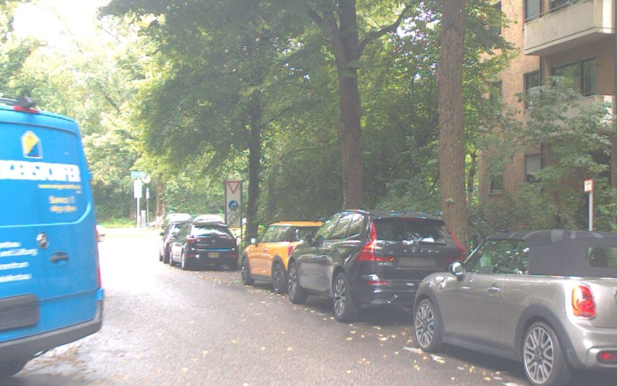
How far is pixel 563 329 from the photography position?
25.2 ft

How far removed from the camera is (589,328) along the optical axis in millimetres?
7577

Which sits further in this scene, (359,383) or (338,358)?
(338,358)

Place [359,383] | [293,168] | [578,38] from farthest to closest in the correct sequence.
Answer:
1. [293,168]
2. [578,38]
3. [359,383]

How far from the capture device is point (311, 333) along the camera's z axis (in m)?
11.6

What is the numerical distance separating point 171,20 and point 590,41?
519 inches

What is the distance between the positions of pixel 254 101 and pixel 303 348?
21966mm

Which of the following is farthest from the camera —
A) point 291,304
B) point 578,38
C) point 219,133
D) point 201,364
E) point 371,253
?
point 219,133

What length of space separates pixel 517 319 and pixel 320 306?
6.87 m

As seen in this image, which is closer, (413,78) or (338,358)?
(338,358)

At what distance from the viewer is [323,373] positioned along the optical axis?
8.69 metres

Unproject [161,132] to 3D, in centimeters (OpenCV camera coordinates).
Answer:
(-569, -222, 3419)

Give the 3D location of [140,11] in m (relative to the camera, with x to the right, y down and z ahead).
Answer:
(-4.48, -4.60, 23.70)

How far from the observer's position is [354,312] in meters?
12.9

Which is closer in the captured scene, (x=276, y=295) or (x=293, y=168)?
(x=276, y=295)

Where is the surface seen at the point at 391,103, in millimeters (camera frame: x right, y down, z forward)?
(2599, -2681, 27410)

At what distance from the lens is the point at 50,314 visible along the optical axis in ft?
23.5

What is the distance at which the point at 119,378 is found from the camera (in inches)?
321

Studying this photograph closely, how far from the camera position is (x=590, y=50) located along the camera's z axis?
88.4 ft

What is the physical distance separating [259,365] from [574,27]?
20.6 m

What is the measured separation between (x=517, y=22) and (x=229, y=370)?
25.1 m

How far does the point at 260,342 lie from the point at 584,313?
4365 mm

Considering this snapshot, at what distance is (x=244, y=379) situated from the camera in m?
8.28
